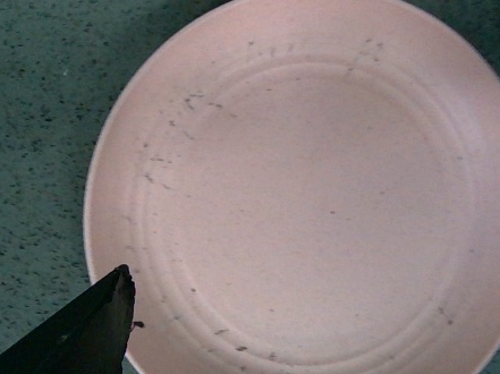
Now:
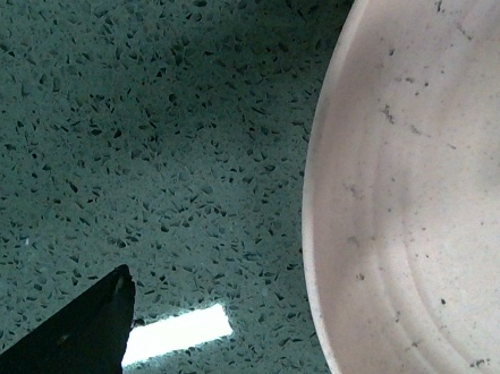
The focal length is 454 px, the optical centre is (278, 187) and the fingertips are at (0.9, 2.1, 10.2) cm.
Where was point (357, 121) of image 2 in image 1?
[128, 179]
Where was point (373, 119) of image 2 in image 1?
[139, 179]
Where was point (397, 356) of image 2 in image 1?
[163, 324]
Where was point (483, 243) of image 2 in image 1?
[212, 251]
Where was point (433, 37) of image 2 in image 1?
[170, 138]
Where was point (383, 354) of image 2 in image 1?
[151, 320]
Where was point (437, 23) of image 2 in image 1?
[171, 131]
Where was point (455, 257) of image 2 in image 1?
[197, 261]
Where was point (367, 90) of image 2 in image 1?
[133, 164]
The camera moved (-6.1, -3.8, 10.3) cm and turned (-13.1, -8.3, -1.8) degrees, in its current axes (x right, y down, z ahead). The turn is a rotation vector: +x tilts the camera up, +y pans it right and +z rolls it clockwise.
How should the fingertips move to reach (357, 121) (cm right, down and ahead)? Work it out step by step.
Match in image 1: (128, 179)
Lens distortion: small
With the camera's turn undone = (128, 179) rotated by (13.1, 8.3, 1.8) degrees = (197, 71)
Parallax in x = 197 - 357 = -160 px
Pixels from centre = 197 - 278 = -81 px
Depth = (focal length * move right - pixels from centre * move ahead) / parallax = (454 * (-6.1) - (-81) * 10.3) / (-160) = (-2769.4 - (-834.3)) / (-160) = -1935.1 / (-160) = 12.1 cm
Right of the camera = (x - centre x) * depth / focal length = (357 - 278) * 12.1 / 454 = 2.1 cm
Down from the camera = (y - centre y) * depth / focal length = (121 - 187) * 12.1 / 454 = -1.8 cm
Offset = (right, down, depth) - fingertips = (2.1, -1.8, 12.1) - (0.9, 2.1, 10.2) = (1.2, -3.9, 1.9) cm
Is that point where the fingertips would close? no
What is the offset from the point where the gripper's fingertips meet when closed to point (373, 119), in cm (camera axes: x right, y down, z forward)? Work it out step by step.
Match in image 1: (139, 179)
Lens distortion: small
With the camera's turn undone = (139, 179) rotated by (13.1, 8.3, 1.8) degrees = (207, 71)
Parallax in x = 207 - 373 = -166 px
Pixels from centre = 207 - 278 = -71 px
Depth = (focal length * move right - pixels from centre * move ahead) / parallax = (454 * (-6.1) - (-71) * 10.3) / (-166) = (-2769.4 - (-731.3)) / (-166) = -2038.1 / (-166) = 12.3 cm
Right of the camera = (x - centre x) * depth / focal length = (373 - 278) * 12.3 / 454 = 2.6 cm
Down from the camera = (y - centre y) * depth / focal length = (119 - 187) * 12.3 / 454 = -1.8 cm
Offset = (right, down, depth) - fingertips = (2.6, -1.8, 12.3) - (0.9, 2.1, 10.2) = (1.7, -3.9, 2.1) cm
Is that point where the fingertips would close? no
